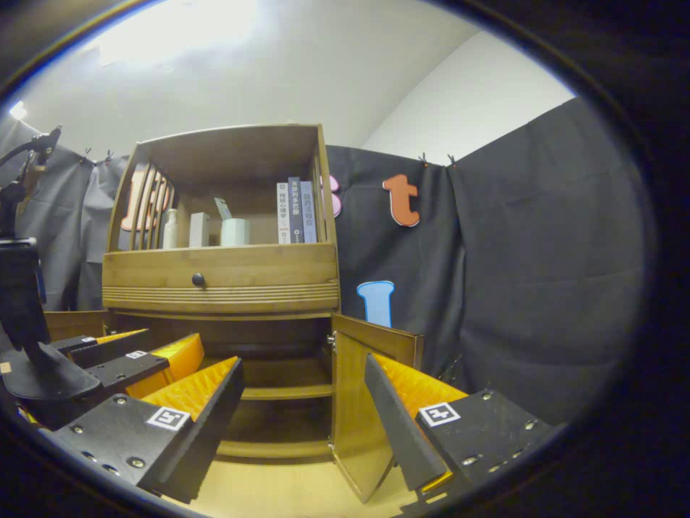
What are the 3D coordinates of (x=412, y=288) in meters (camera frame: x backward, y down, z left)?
(-1.068, 0.154, -0.331)

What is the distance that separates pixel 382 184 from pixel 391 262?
42.0cm

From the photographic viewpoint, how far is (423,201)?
1.12 m

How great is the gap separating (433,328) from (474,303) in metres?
0.26

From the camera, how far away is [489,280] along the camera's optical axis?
78.5 centimetres

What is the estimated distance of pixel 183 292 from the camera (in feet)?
1.20

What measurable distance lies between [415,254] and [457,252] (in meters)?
0.21

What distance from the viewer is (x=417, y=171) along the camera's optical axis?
113.8 cm

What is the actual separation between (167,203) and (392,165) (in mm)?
1039

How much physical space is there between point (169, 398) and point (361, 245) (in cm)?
95.6

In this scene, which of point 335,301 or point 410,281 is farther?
point 410,281

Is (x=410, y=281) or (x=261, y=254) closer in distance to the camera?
(x=261, y=254)

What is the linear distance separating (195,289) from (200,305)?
3.8cm

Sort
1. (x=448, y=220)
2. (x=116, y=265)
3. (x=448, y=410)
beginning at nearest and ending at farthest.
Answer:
(x=448, y=410), (x=116, y=265), (x=448, y=220)

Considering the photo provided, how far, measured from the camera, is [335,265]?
45.7cm

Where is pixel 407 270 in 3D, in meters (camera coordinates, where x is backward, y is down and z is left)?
(-1.066, 0.058, -0.298)

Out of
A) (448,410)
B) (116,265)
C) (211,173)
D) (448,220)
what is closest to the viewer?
(448,410)

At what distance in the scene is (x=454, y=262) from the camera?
101.7 cm

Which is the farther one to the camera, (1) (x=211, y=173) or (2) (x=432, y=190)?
(2) (x=432, y=190)

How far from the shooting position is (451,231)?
103.3 cm

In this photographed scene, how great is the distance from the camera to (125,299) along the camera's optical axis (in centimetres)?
31.5

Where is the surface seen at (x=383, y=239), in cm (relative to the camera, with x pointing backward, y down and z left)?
(-103.3, -10.1, -17.7)

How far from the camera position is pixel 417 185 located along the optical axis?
112.7 cm
